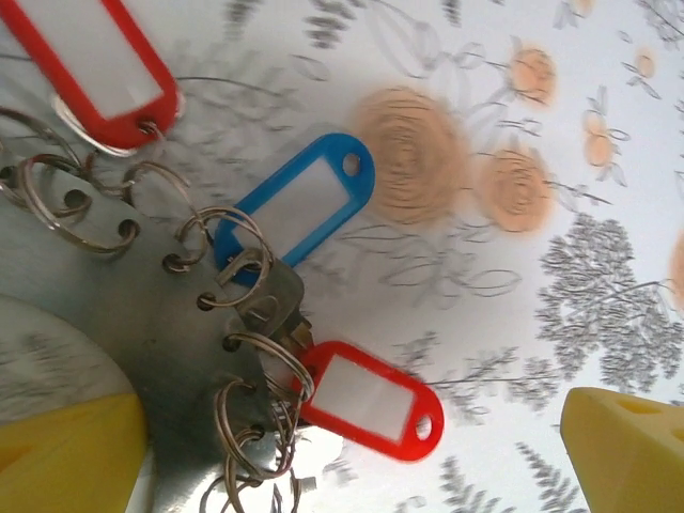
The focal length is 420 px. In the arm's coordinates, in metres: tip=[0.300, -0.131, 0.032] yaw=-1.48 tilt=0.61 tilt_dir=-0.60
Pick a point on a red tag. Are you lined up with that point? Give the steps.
Red tag: pixel (367, 401)
Spot straight below the gripper: (324, 387)
Offset right in the image ≈ 0.013 m
Offset up in the image ≈ -0.005 m
Image right, in the arm's axes = (cos(yaw), sin(yaw)) = (cos(-1.48), sin(-1.48)) = (0.091, -0.996)
Image up, in the arm's axes = (-sin(yaw), cos(yaw)) = (0.996, 0.091)
Move = offset right * image right + offset up * image up = 0.013 * (0.091, -0.996) + (-0.005) * (0.996, 0.091) = (-0.004, -0.013) m
Target = tip + move = (0.300, -0.131) + (-0.004, -0.013) = (0.296, -0.144) m
Distance to move = sqrt((-0.004)^2 + (-0.013)^2) = 0.014 m
Lined up (within 0.02 m)? 0.014 < 0.02, so yes
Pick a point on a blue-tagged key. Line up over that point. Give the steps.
Blue-tagged key: pixel (322, 187)
Spot straight below the gripper: (324, 387)
Offset right in the image ≈ 0.000 m
Offset up in the image ≈ 0.053 m
Image right, in the arm's axes = (cos(yaw), sin(yaw)) = (cos(-1.48), sin(-1.48)) = (0.091, -0.996)
Image up, in the arm's axes = (-sin(yaw), cos(yaw)) = (0.996, 0.091)
Move = offset right * image right + offset up * image up = 0.000 * (0.091, -0.996) + 0.053 * (0.996, 0.091) = (0.053, 0.005) m
Target = tip + move = (0.300, -0.131) + (0.053, 0.005) = (0.353, -0.126) m
Distance to move = sqrt(0.053^2 + 0.005^2) = 0.053 m
Already lined up (within 0.02 m)? 0.053 >= 0.02, so no
